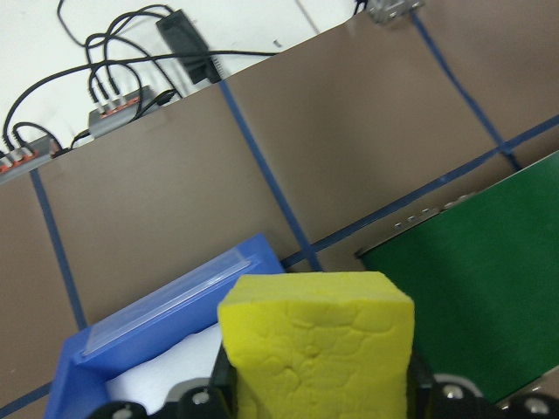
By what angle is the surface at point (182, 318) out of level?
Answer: 67°.
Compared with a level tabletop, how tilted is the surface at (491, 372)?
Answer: 1°.
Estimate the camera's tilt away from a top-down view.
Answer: 18°.
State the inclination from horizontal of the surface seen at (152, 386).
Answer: 7°.
